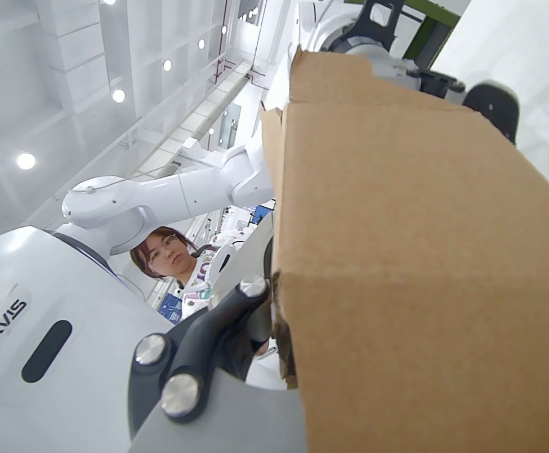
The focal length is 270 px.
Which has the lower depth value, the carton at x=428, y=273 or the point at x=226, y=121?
Between the carton at x=428, y=273 and the point at x=226, y=121, the one that comes first in depth is the carton at x=428, y=273.

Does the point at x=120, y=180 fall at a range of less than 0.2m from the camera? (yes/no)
No

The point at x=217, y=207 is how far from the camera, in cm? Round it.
Along the camera's viewing axis, the point at x=217, y=207 is 55cm out.

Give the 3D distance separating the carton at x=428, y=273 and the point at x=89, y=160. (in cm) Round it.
The straight-line distance between the carton at x=428, y=273 and the point at x=89, y=160 is 527cm.

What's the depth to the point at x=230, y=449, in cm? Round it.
The camera sees the point at x=230, y=449 at a depth of 5cm.

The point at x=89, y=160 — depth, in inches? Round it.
Along the camera's viewing axis, the point at x=89, y=160 is 169in out.

